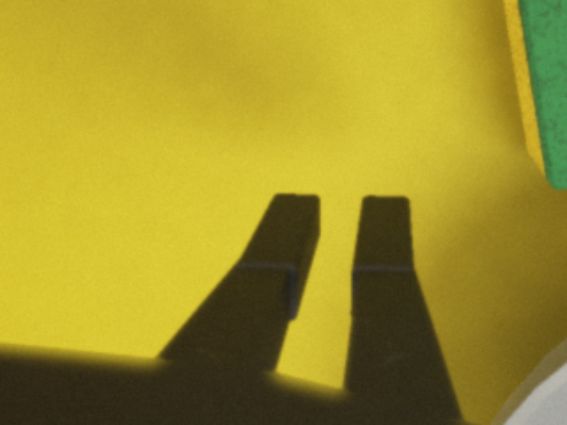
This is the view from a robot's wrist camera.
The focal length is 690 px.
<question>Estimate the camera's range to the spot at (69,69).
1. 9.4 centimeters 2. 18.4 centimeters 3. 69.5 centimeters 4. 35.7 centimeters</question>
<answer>2. 18.4 centimeters</answer>
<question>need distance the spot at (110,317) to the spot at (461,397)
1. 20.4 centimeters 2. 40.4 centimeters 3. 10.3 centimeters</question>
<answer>3. 10.3 centimeters</answer>
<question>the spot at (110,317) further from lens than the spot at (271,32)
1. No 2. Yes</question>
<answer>2. Yes</answer>
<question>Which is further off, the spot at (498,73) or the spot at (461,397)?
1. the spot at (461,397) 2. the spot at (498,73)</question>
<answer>1. the spot at (461,397)</answer>
